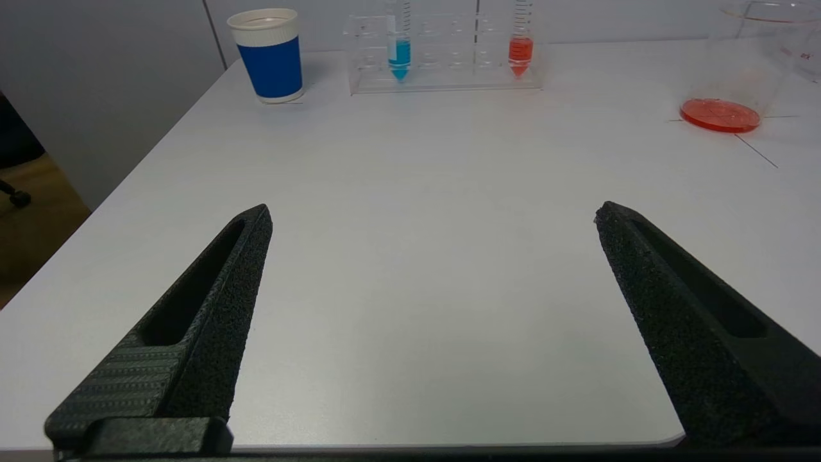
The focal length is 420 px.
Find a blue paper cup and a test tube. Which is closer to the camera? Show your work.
Blue paper cup: pixel (263, 27), depth ~ 45.1 cm
Test tube: pixel (400, 42), depth ~ 50.4 cm
Comparison: 45.1 < 50.4
Closer to the camera: blue paper cup
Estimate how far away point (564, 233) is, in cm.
32.1
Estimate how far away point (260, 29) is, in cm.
45.2
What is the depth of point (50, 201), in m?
1.71
